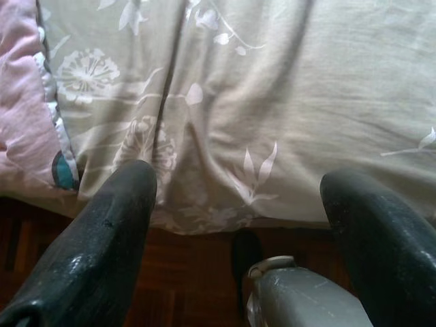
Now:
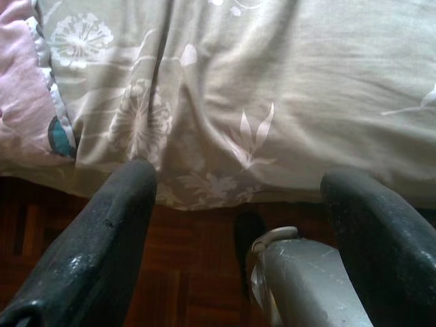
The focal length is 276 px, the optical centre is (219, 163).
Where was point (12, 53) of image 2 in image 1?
[19, 89]
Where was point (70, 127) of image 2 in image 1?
[74, 160]
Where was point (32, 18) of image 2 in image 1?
[40, 53]
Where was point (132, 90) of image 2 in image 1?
[137, 126]
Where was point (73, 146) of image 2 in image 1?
[77, 179]
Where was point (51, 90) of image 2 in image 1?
[56, 125]
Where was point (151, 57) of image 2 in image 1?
[157, 95]
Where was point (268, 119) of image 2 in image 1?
[271, 157]
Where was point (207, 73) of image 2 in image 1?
[212, 111]
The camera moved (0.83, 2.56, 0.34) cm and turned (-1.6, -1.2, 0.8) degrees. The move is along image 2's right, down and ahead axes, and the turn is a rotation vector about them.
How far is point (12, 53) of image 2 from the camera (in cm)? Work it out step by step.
In image 1: (19, 89)
Lens distortion: small
With the camera's turn undone = (19, 89) rotated by (1.6, 1.2, -0.8) degrees = (25, 85)
Parallax in y = 85 − 53 = 32 px
Pixels from centre = 85 − 163 = -78 px
Depth = (focal length × move down − pixels from centre × move ahead) ÷ parallax = (276 × 2.56 − (-78) × 0.34) ÷ 32 = (706.56 − (-26.52)) ÷ 32 = 733.08 ÷ 32 = 22.9 cm
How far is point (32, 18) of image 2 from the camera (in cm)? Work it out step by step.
In image 1: (40, 53)
Lens distortion: small
With the camera's turn undone = (40, 53) rotated by (1.6, 1.2, -0.8) degrees = (45, 48)
Parallax in y = 48 − 18 = 30 px
Pixels from centre = 48 − 163 = -115 px
Depth = (focal length × move down − pixels from centre × move ahead) ÷ parallax = (276 × 2.56 − (-115) × 0.34) ÷ 30 = (706.56 − (-39.1)) ÷ 30 = 745.66 ÷ 30 = 24.9 cm
